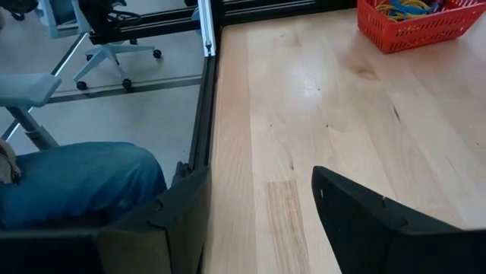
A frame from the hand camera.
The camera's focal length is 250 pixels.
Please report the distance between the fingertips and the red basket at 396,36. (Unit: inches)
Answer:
14 inches in a straight line.
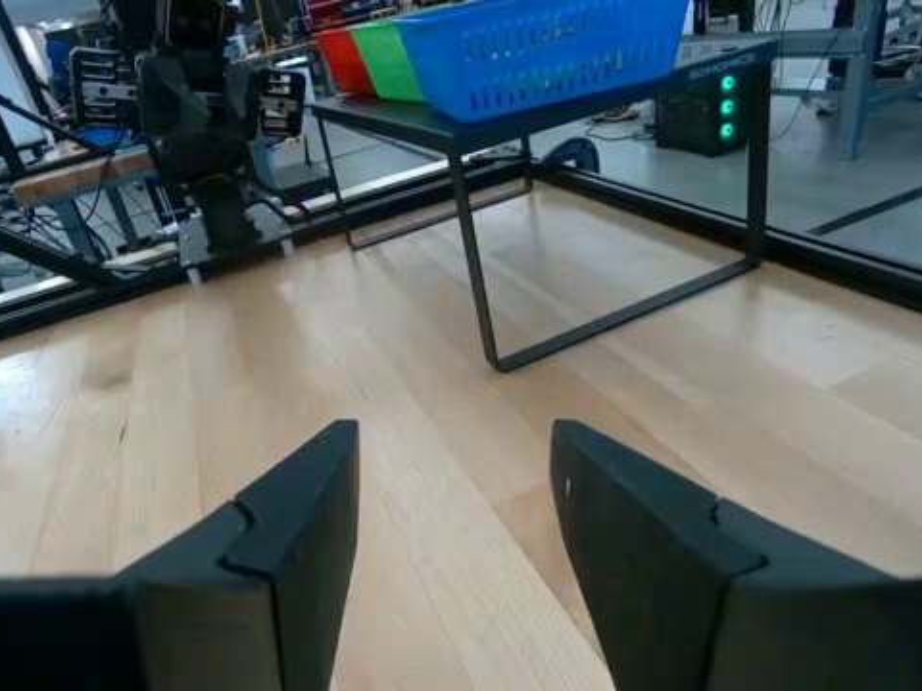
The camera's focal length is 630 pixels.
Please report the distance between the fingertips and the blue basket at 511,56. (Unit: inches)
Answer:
11 inches in a straight line.
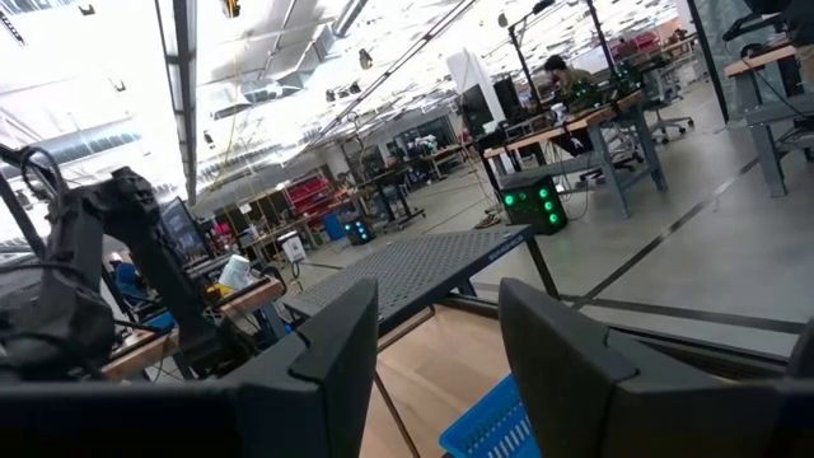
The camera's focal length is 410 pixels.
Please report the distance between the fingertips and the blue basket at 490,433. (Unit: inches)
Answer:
12 inches in a straight line.
